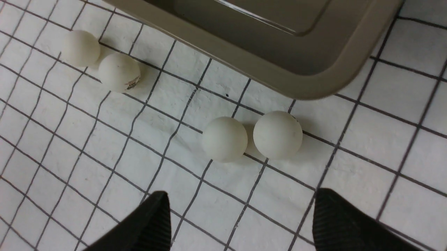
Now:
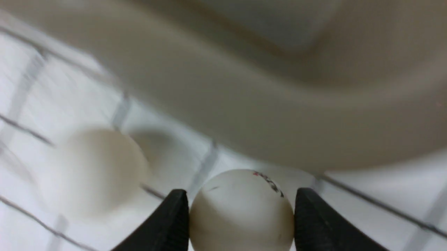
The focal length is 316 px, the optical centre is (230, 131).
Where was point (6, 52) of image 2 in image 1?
[178, 86]
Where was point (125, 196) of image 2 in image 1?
[235, 142]
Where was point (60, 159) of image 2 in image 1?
[209, 125]
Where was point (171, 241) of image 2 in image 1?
on the gripper
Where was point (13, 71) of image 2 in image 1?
[181, 94]
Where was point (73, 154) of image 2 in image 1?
[215, 123]
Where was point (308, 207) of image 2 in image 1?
on the gripper
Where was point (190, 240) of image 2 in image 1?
on the gripper
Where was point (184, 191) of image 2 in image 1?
on the gripper
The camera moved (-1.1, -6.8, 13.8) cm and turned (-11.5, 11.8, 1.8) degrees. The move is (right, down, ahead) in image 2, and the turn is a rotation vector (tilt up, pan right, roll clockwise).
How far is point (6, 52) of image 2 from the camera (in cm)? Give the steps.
In image 1: (178, 86)
Lens distortion: small
Corrected for the turn = (178, 86) rotated by (11.5, -11.8, -1.8) degrees = (100, 16)
Parallax in x = 100 - 6 = 94 px
Pixels from centre = 100 - 230 = -130 px
Depth = (focal length * move right - pixels from centre * move ahead) / parallax = (316 * (-1.1) - (-130) * 13.8) / 94 = (-347.6 - (-1794)) / 94 = 1446.4 / 94 = 15.4 cm
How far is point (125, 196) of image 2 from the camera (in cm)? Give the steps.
In image 1: (235, 142)
Lens distortion: small
Corrected for the turn = (235, 142) rotated by (11.5, -11.8, -1.8) degrees = (168, 78)
Parallax in y = 78 - 196 = -118 px
Pixels from centre = 78 - 131 = -53 px
Depth = (focal length * move down - pixels from centre * move ahead) / parallax = (316 * (-6.8) - (-53) * 13.8) / (-118) = (-2148.8 - (-731.4)) / (-118) = -1417.4 / (-118) = 12.0 cm
